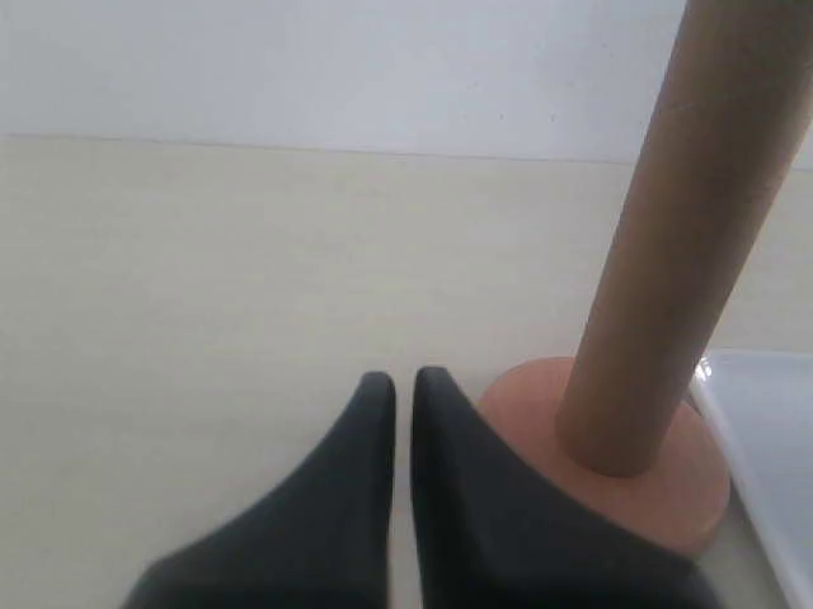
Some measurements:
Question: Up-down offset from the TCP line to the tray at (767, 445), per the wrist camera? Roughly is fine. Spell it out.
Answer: down: fourteen centimetres

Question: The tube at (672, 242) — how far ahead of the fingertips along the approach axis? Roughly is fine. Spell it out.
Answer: eleven centimetres

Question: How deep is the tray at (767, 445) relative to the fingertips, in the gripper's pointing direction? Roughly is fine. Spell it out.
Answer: nineteen centimetres

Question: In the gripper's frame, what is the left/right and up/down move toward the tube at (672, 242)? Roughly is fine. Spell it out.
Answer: right: nine centimetres / up: one centimetre

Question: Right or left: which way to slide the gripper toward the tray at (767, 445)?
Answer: right

